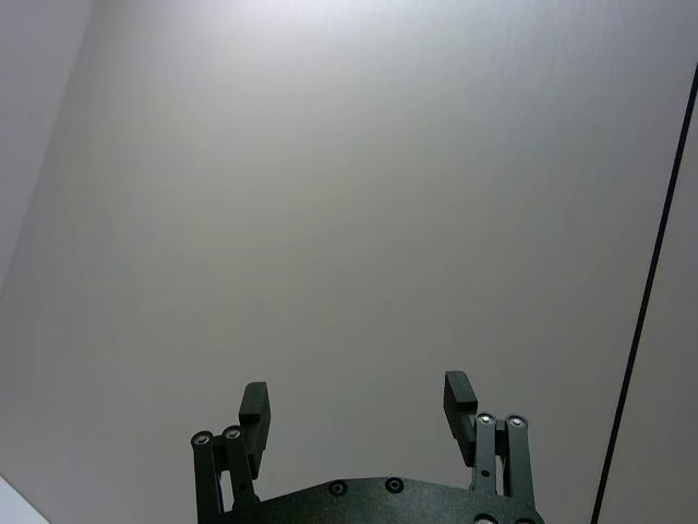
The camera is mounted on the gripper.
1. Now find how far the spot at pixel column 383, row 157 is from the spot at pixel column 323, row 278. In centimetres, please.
about 14.7 centimetres
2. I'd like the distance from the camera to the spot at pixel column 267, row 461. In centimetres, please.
about 47.7 centimetres
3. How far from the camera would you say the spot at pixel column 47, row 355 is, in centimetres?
about 69.2 centimetres
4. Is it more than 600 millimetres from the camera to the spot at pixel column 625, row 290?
no
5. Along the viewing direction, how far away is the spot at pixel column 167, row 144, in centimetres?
about 63.0 centimetres
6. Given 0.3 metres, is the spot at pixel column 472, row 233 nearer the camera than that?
no
